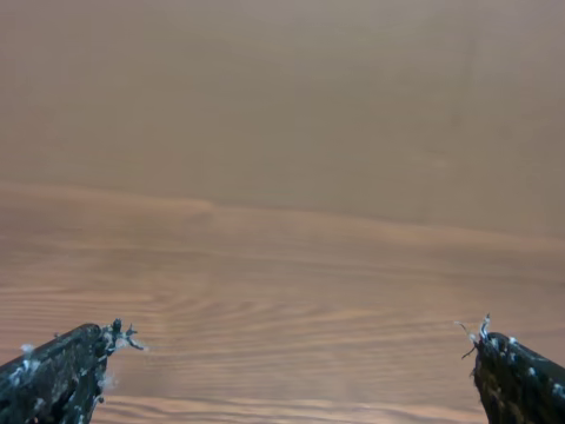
Can you estimate how far the surface at [228, 55] is from the plain brown panel @ [294, 95]?
a. 11 cm b. 21 cm c. 6 cm d. 3 cm
Answer: a.
Could you estimate how far the plain brown panel @ [294, 95] is from the camera?
a. 57 cm b. 31 cm
Answer: a.
Can you tell how far the surface at [376, 233] is from the camera?
a. 119 cm b. 238 cm c. 59 cm
Answer: c.
Please report the distance between the lens and the surface at [505, 392].
a. 81 cm b. 18 cm c. 38 cm d. 8 cm
Answer: d.
depth from camera for the surface at [228, 55]
a. 34 cm b. 54 cm c. 22 cm d. 86 cm
Answer: b.
